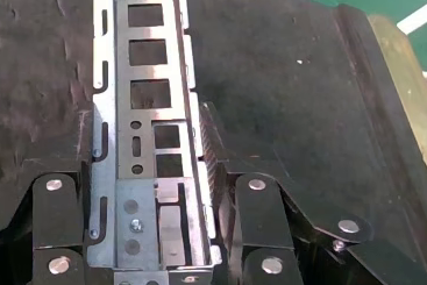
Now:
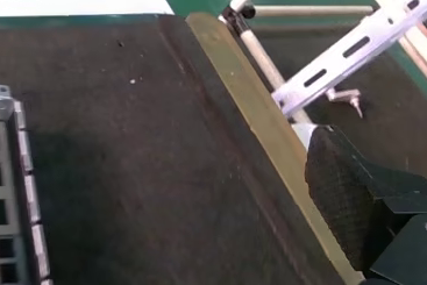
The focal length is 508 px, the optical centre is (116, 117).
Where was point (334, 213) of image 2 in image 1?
on the gripper
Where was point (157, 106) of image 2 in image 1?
[321, 97]
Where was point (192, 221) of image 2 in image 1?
hidden
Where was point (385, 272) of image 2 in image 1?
on the gripper
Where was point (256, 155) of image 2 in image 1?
[425, 189]
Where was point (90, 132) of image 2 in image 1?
[246, 97]
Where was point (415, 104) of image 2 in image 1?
out of view
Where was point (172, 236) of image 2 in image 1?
hidden
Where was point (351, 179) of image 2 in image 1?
on the gripper
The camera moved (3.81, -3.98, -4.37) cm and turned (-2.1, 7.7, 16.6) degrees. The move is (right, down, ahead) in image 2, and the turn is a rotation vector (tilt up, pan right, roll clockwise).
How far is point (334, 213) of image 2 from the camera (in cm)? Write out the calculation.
Same point in image 1: it moves with the camera, so can't triangulate
Depth by eye: about 14.2 cm
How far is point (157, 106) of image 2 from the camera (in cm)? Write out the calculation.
Same point in image 1: (321, 97)
Lens distortion: small
With the camera's turn undone = (321, 97) rotated by (2.1, -7.7, -16.6) degrees = (231, 34)
Disparity in x = 231 - 157 = 74 px
Pixels from centre = 231 - 116 = 115 px
Depth = (focal length * move right - pixels from centre * move ahead) / disparity = (508 * 3.81 - 115 * (-4.37)) / 74 = (1935.48 - (-502.55)) / 74 = 2438.03 / 74 = 32.9 cm
